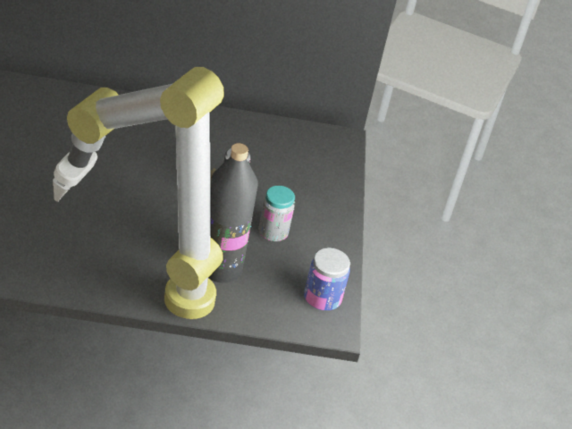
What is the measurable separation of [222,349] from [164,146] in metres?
0.849

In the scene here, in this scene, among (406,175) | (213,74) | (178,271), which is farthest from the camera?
(406,175)

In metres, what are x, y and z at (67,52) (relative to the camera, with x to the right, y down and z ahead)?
(-0.532, -0.395, 2.678)

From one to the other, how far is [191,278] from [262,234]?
0.980ft

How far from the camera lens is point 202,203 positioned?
6.386ft

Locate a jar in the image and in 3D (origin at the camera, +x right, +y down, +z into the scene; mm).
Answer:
[327, 279], at (80, 124, 2111)

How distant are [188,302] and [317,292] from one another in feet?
0.830

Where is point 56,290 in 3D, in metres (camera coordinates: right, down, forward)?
(-0.439, 0.146, 2.106)

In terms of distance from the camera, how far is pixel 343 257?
7.007 feet

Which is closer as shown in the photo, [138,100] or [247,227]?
[138,100]

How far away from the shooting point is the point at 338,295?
2148mm

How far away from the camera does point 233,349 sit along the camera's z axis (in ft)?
10.264

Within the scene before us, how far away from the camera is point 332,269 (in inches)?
82.98

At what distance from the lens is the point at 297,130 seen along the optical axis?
2.584m

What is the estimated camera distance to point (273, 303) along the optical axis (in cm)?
216.7

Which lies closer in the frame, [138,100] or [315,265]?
[138,100]

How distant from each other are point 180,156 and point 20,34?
3.139ft

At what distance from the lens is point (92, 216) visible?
2268mm
